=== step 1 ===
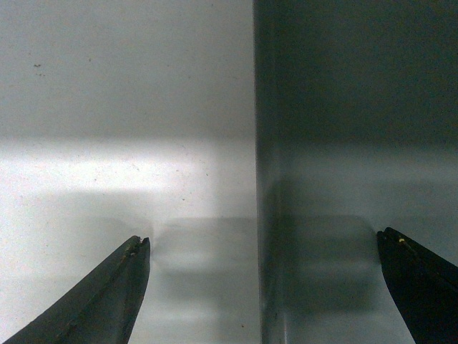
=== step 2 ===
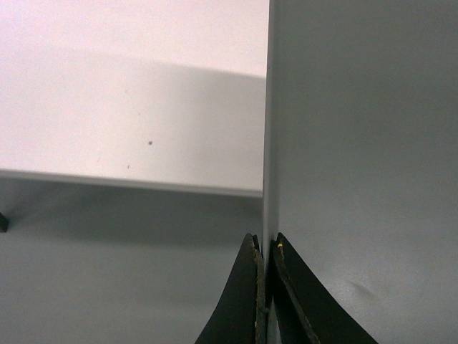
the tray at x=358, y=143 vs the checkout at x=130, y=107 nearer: tray
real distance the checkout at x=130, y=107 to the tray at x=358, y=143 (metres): 0.24
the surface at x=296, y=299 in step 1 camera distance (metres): 0.10
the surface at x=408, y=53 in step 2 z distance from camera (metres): 0.15
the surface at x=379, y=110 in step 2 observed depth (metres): 0.13
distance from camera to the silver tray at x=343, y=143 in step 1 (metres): 0.11
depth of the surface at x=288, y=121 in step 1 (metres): 0.11
